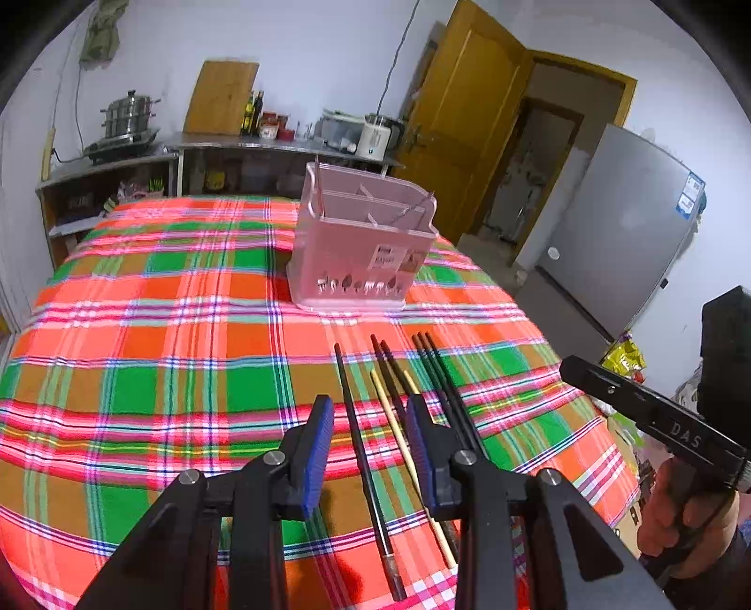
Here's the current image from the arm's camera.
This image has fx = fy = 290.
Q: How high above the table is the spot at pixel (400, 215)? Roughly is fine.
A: about 0.10 m
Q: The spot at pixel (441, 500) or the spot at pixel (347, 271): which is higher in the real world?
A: the spot at pixel (441, 500)
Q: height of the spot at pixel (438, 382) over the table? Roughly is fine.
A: about 0.00 m
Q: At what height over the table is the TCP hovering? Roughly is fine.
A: about 0.10 m
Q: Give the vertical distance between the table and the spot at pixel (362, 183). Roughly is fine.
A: about 0.12 m
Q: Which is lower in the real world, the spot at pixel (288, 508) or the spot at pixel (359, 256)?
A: the spot at pixel (359, 256)
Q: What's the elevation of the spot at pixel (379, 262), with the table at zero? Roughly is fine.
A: about 0.06 m
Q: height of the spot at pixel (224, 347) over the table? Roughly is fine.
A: about 0.00 m
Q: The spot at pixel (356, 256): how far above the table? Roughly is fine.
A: about 0.06 m
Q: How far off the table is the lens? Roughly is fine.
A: about 0.21 m
